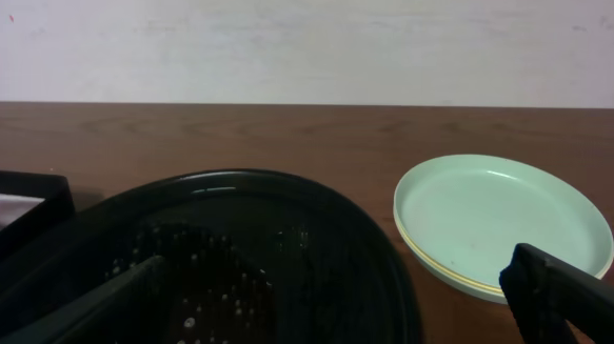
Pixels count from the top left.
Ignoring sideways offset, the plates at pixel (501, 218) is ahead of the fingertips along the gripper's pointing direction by 21.2 cm.
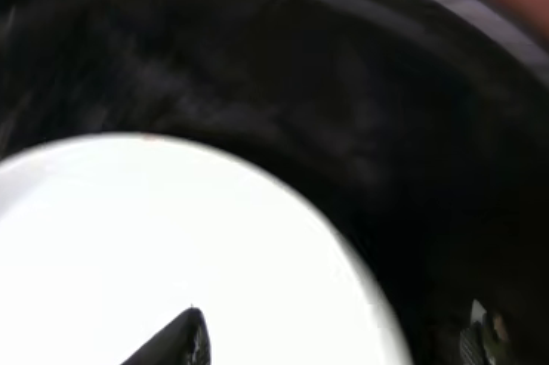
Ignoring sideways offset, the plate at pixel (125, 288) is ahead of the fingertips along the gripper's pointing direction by 5.8 cm.
